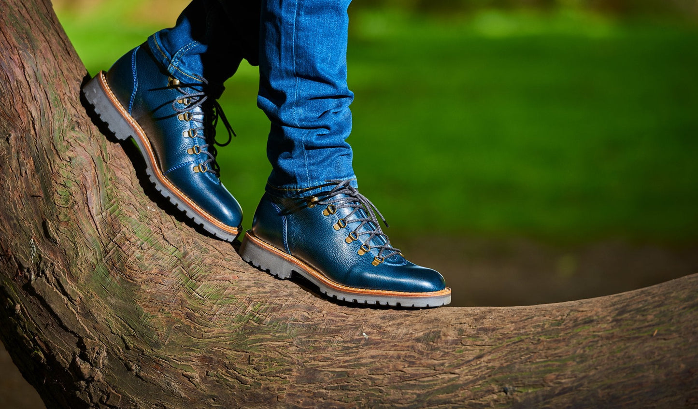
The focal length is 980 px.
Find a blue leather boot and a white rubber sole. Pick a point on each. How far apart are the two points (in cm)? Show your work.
Blue leather boot: pixel (338, 250), depth ≈ 130.4 cm
White rubber sole: pixel (332, 288), depth ≈ 129.9 cm
Gap across the image ≈ 5.1 cm
Depth gap = 130.4 - 129.9 = 0.5 cm
Distance = √(gap across the image² + depth gap²) = √(5.1² + 0.5²) = 5.1 cm
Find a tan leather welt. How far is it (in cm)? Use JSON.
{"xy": [337, 284], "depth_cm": 129.7}
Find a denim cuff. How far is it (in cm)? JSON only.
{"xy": [305, 190], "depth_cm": 130.8}
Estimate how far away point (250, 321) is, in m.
1.24
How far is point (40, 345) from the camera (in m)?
1.26
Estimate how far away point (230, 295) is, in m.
1.27
